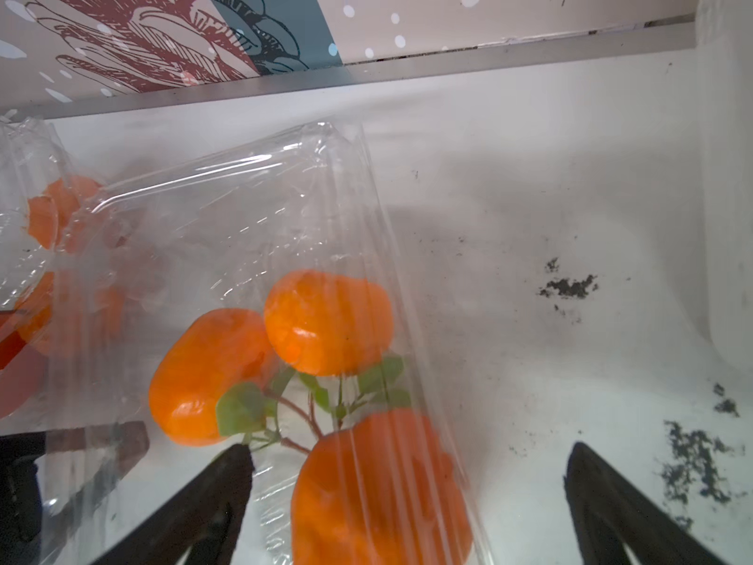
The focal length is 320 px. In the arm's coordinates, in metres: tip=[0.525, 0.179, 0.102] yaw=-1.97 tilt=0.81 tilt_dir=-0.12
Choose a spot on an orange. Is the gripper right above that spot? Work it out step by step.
Orange: at (327, 314)
Spot straight below the gripper: (450, 428)
Error right in the image: about -0.044 m
Error up in the image: about 0.048 m
Image right, in the arm's axes = (cos(yaw), sin(yaw)) = (cos(-1.97), sin(-1.97)) = (-0.389, -0.921)
Image up, in the arm's axes = (-sin(yaw), cos(yaw)) = (0.921, -0.389)
Move = error right * image right + error up * image up = -0.044 * (-0.389, -0.921) + 0.048 * (0.921, -0.389) = (0.061, 0.022) m
Goal = tip + move = (0.525, 0.179) + (0.061, 0.022) = (0.586, 0.201) m
Distance to move = sqrt(0.061^2 + 0.022^2) = 0.065 m
Lined up (within 0.02 m)? 0.065 >= 0.02, so no
